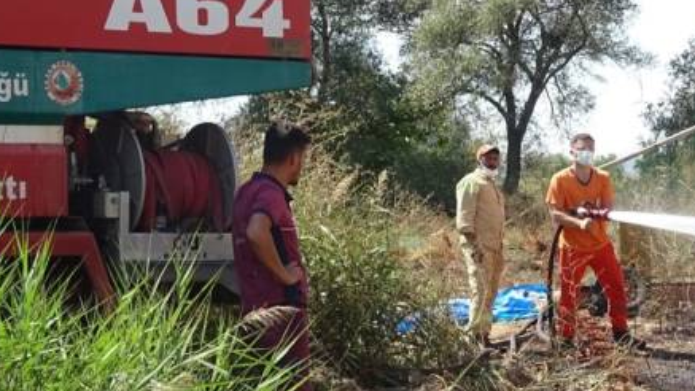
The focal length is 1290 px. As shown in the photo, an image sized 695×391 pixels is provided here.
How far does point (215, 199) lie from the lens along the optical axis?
723 centimetres

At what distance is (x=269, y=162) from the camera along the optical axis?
17.2 feet

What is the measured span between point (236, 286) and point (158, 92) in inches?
43.1

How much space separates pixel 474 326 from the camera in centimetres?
888

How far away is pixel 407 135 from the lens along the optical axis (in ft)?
128

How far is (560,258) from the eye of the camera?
967cm

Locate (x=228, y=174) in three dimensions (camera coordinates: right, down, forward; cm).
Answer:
(-67, -12, 726)

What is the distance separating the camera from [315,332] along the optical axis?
7365mm

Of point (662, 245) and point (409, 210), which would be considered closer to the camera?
point (409, 210)

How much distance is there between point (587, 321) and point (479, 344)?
1207 mm

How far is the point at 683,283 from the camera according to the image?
11.3 meters

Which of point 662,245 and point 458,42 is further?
point 458,42

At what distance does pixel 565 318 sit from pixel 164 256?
135 inches

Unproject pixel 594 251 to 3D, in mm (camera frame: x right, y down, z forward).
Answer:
(1820, 416, 9463)

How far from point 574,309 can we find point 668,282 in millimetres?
2798

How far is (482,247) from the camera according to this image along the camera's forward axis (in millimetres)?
9869

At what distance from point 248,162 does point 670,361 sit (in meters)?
3.41

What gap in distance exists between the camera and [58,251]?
21.3ft

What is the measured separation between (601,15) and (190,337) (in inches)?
1531

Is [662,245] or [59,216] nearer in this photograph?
[59,216]

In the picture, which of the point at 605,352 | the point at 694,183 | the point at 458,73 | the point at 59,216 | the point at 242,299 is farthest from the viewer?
the point at 458,73

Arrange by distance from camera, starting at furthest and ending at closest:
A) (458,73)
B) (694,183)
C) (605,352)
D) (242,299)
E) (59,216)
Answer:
(458,73) > (694,183) > (605,352) > (59,216) > (242,299)

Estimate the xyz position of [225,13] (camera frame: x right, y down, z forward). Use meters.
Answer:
(-0.65, -0.97, 6.92)
